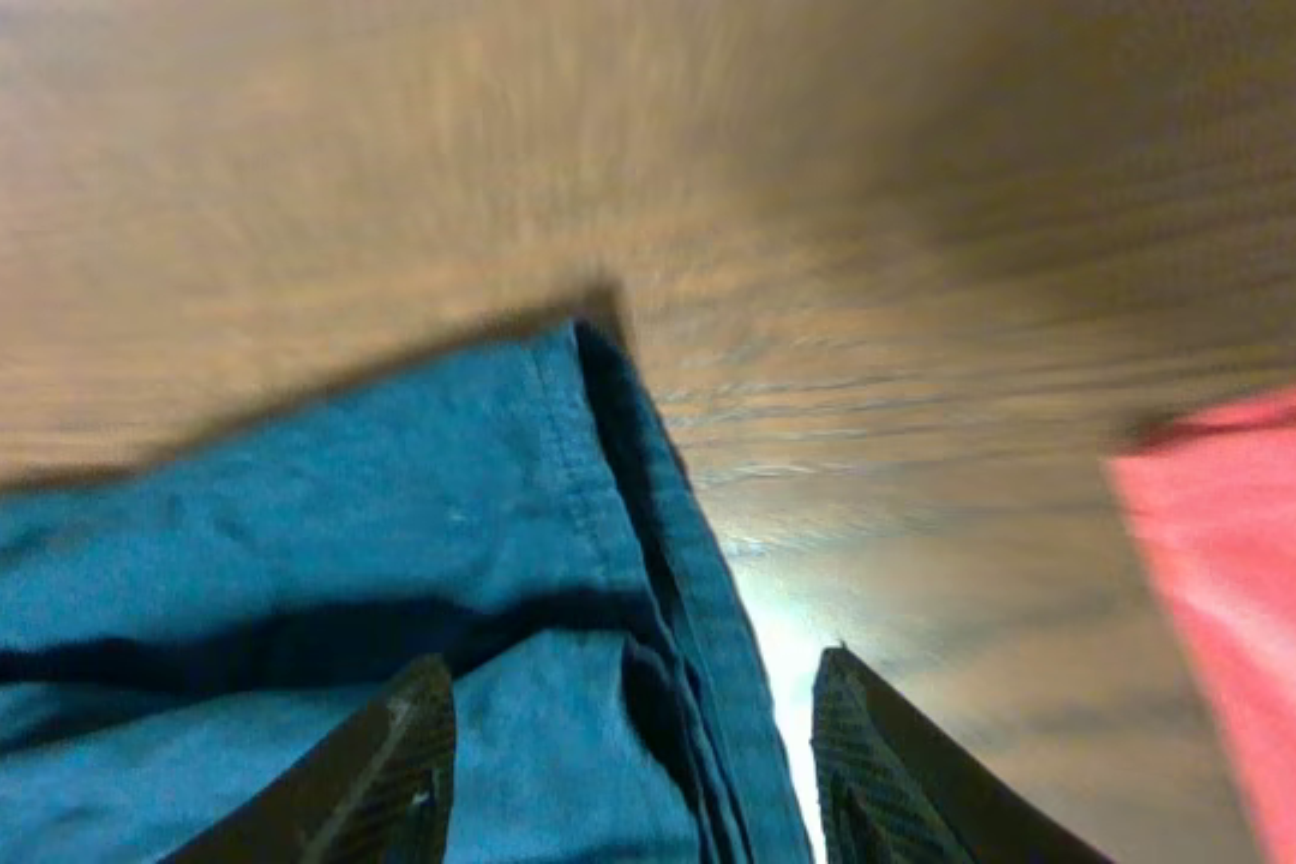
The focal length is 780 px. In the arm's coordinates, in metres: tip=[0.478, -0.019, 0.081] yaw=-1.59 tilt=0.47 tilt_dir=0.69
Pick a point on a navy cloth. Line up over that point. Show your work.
Navy cloth: at (142, 627)
Spot straight below the gripper: (752, 551)
Offset right in the image ~ -0.186 m
Offset up in the image ~ -0.039 m
Image right, in the arm's axes = (cos(yaw), sin(yaw)) = (cos(-1.59), sin(-1.59)) = (-0.019, -1.000)
Image up, in the arm's axes = (-sin(yaw), cos(yaw)) = (1.000, -0.019)
Move = offset right * image right + offset up * image up = -0.186 * (-0.019, -1.000) + (-0.039) * (1.000, -0.019) = (-0.035, 0.187) m
Goal = tip + move = (0.478, -0.019) + (-0.035, 0.187) = (0.443, 0.168) m
Distance to move = sqrt((-0.035)**2 + 0.187**2) = 0.190 m
Already lined up (within 0.02 m)? 0.190 >= 0.02, so no
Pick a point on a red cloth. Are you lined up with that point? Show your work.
Red cloth: at (1263, 490)
Spot straight below the gripper: (752, 551)
Offset right in the image ~ 0.097 m
Offset up in the image ~ 0.021 m
Image right, in the arm's axes = (cos(yaw), sin(yaw)) = (cos(-1.59), sin(-1.59)) = (-0.019, -1.000)
Image up, in the arm's axes = (-sin(yaw), cos(yaw)) = (1.000, -0.019)
Move = offset right * image right + offset up * image up = 0.097 * (-0.019, -1.000) + 0.021 * (1.000, -0.019) = (0.019, -0.097) m
Goal = tip + move = (0.478, -0.019) + (0.019, -0.097) = (0.497, -0.116) m
Distance to move = sqrt(0.019**2 + (-0.097)**2) = 0.099 m
Lined up (within 0.02 m)? 0.099 >= 0.02, so no
